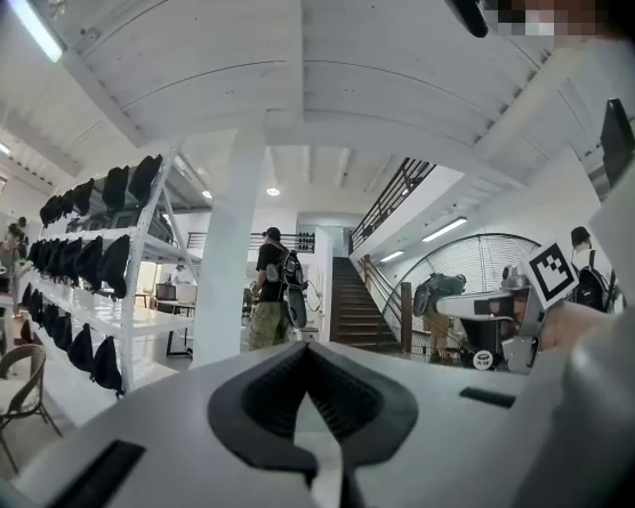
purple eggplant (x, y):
no purple eggplant in this image
pillar pixel:
<226, 255>
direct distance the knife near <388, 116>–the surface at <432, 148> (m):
not found
the surface at <335, 198> distance from viewpoint (m):
7.95
